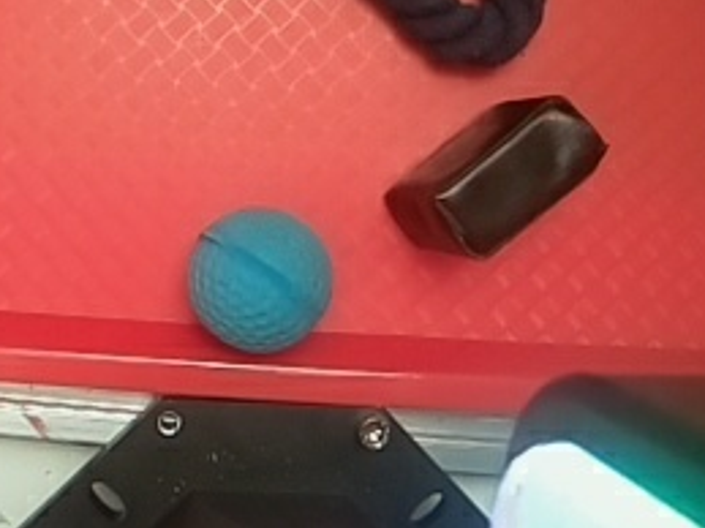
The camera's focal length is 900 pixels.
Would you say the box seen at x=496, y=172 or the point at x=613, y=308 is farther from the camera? The point at x=613, y=308.
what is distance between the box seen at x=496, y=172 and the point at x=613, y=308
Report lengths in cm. 7.6 centimetres.
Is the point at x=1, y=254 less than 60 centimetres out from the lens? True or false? True.
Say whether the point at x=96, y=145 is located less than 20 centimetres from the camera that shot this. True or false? False.
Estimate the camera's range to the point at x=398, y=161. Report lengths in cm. 28.8 centimetres.
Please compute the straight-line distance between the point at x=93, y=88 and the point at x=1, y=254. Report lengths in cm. 6.0 centimetres.
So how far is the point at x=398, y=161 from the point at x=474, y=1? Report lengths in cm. 5.6 centimetres.
